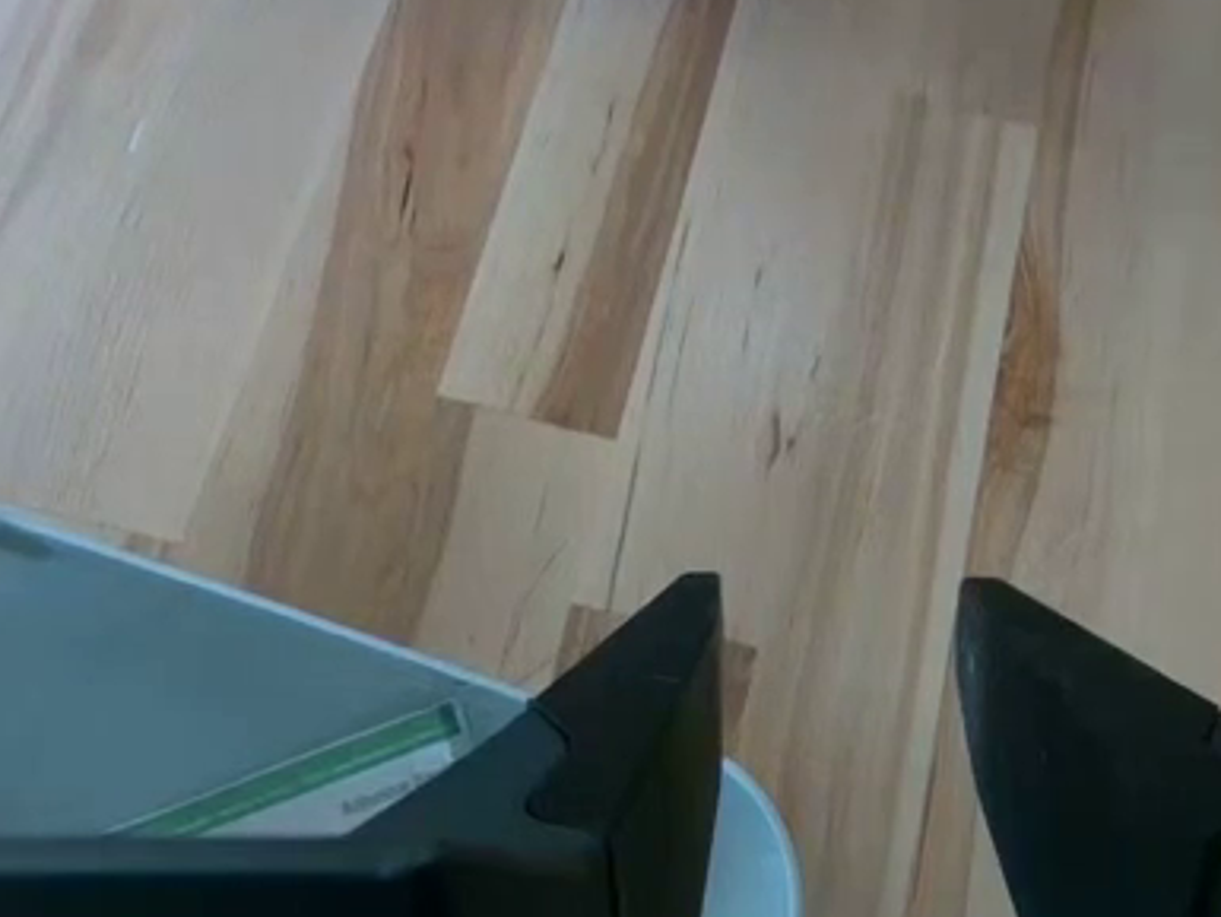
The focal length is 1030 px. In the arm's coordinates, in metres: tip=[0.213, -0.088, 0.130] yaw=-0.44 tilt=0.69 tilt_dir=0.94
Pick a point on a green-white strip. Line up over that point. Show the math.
Green-white strip: at (426, 728)
Spot straight below the gripper: (720, 721)
Gap right in the image: about -0.063 m
Gap up in the image: about -0.002 m
Image right, in the arm's axes = (cos(yaw), sin(yaw)) = (cos(-0.44), sin(-0.44)) = (0.905, -0.426)
Image up, in the arm's axes = (-sin(yaw), cos(yaw)) = (0.426, 0.905)
Move = gap right * image right + gap up * image up = -0.063 * (0.905, -0.426) + (-0.002) * (0.426, 0.905) = (-0.058, 0.025) m
New position = tip + move = (0.213, -0.088) + (-0.058, 0.025) = (0.155, -0.063) m
Length of the move = sqrt((-0.058)^2 + 0.025^2) = 0.063 m
Lined up before moving (within 0.02 m)? 0.063 >= 0.02, so no
